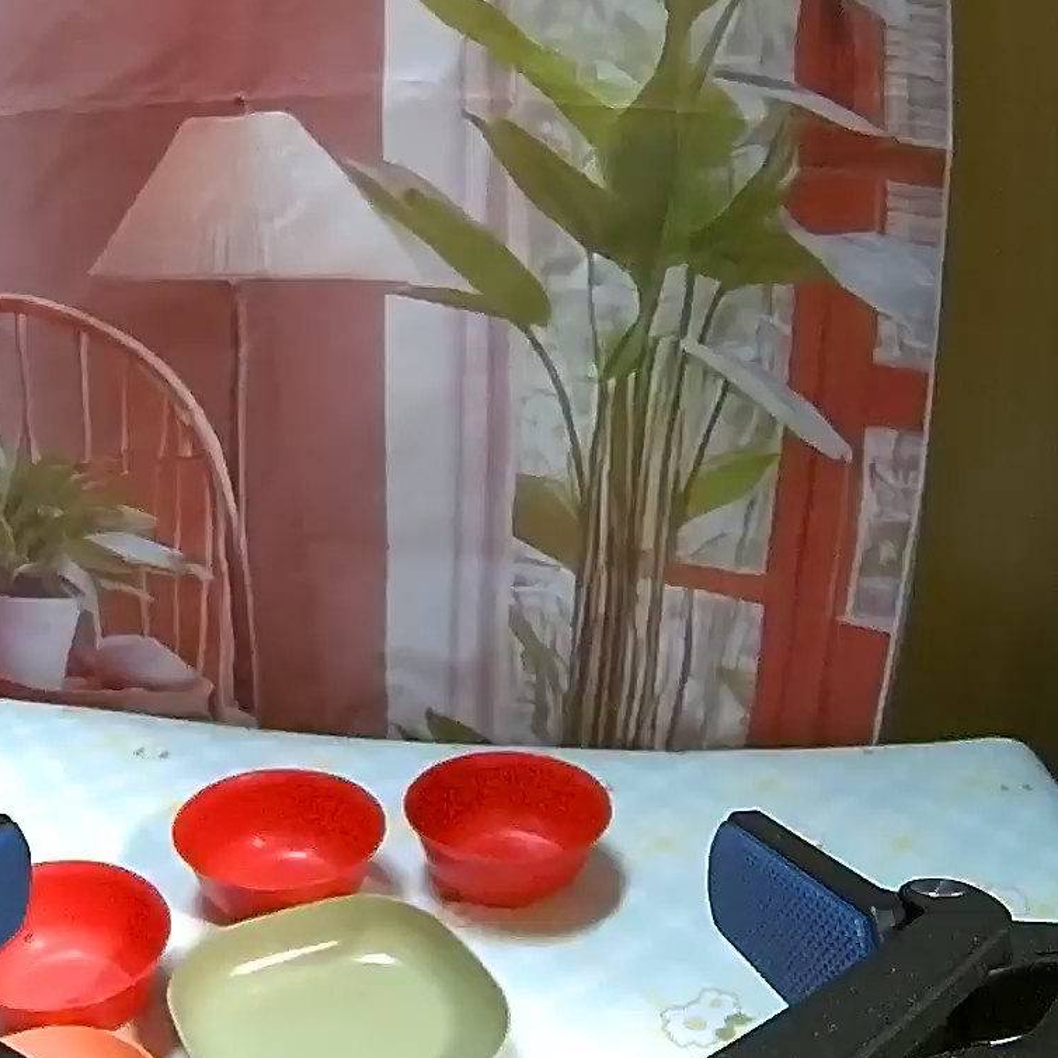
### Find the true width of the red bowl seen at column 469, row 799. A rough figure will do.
11 centimeters

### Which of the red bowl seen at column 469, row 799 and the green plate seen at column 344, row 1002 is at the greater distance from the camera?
the red bowl

